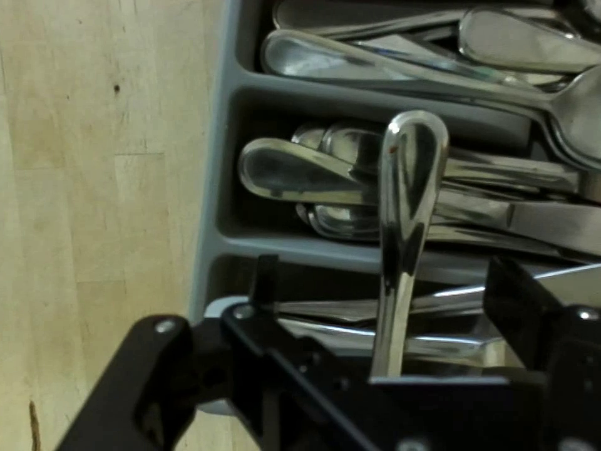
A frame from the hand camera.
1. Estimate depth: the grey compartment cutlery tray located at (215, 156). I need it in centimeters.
17.4 centimeters.
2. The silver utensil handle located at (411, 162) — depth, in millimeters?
The camera is 170 millimeters from the silver utensil handle located at (411, 162).
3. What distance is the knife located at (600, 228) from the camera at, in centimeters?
The camera is 20.2 centimeters from the knife located at (600, 228).
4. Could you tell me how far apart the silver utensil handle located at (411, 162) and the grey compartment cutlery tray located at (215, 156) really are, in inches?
2.9 inches
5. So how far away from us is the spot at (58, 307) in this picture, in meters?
Looks like 0.222 meters.
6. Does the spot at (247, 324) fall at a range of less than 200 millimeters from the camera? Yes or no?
yes
